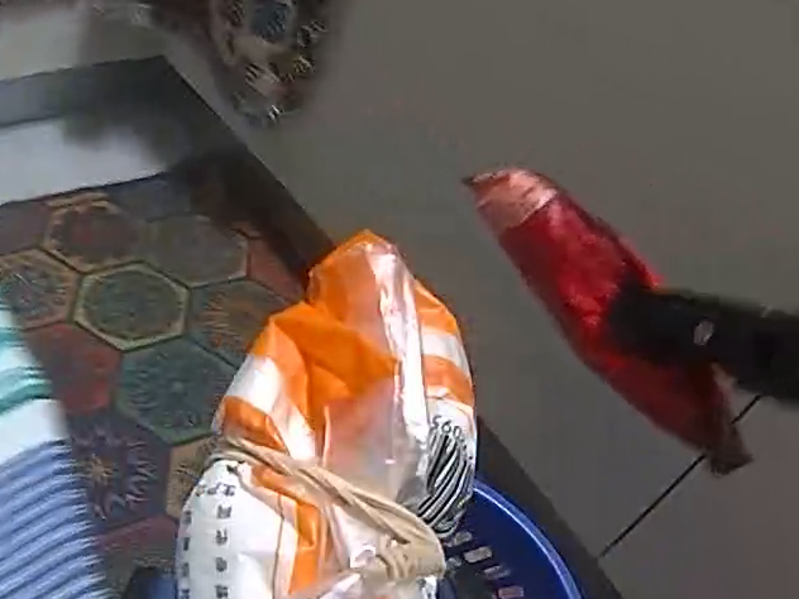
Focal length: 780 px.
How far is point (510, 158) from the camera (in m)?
0.591
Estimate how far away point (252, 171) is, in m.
1.043
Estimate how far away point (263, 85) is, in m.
0.781
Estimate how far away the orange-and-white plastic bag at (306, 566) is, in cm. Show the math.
Physical size ≈ 4.1 cm
Edges: (177, 565), (439, 569)
Size in pixels = √((439 - 177)² + (569 - 565)²) = 262 px
Depth = focal length · physical size / size in pixels = 780 · 4.1 / 262 = 12.2 cm
